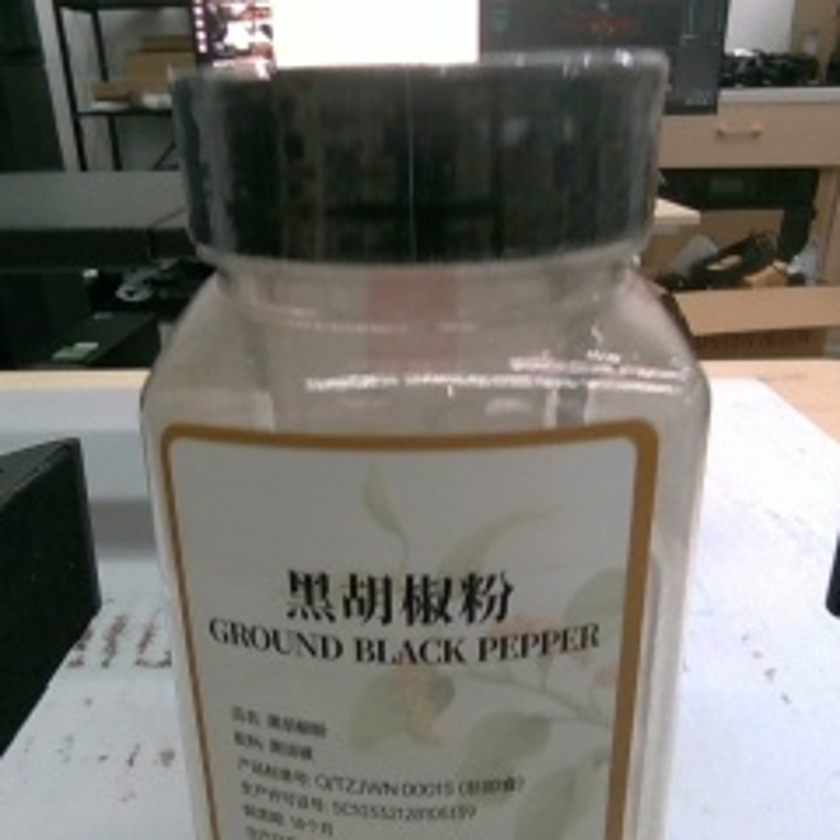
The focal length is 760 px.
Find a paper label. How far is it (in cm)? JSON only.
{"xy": [411, 568], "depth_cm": 8.5}
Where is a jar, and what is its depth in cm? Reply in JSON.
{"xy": [425, 400], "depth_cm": 8.2}
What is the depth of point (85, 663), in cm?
26.9
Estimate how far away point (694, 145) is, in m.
2.398
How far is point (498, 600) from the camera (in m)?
0.087
